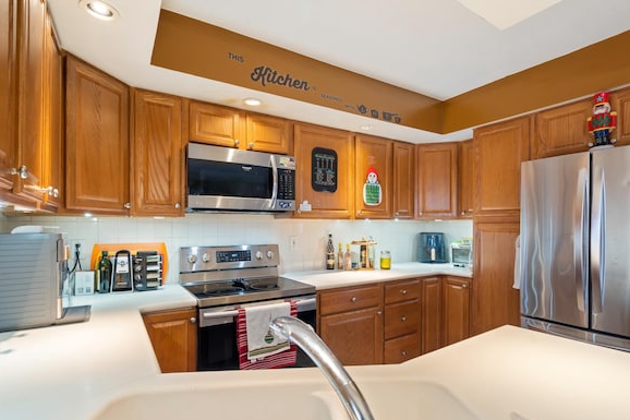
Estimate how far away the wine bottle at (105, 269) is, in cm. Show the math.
Endpoints: (105, 250), (103, 293)
Physical size ≈ 26.5 cm
Size in the image = √((105 − 103)² + (293 − 250)²) = 43 px
Focal length ≈ 310 px
Depth = focal length × physical size / size in the image = 310 × 26.5 / 43 = 191.0 cm
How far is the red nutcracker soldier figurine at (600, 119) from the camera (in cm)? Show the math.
Endpoints: (601, 91), (601, 146)
Physical size ≈ 32.2 cm
Size in the image = 146 − 91 = 55 px
Depth = focal length × physical size / size in the image = 310 × 32.2 / 55 = 181.5 cm
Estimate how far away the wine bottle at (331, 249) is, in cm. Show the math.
Endpoints: (330, 233), (330, 270)
Physical size ≈ 34.8 cm
Size in the image = 270 − 233 = 37 px
Depth = focal length × physical size / size in the image = 310 × 34.8 / 37 = 291.6 cm
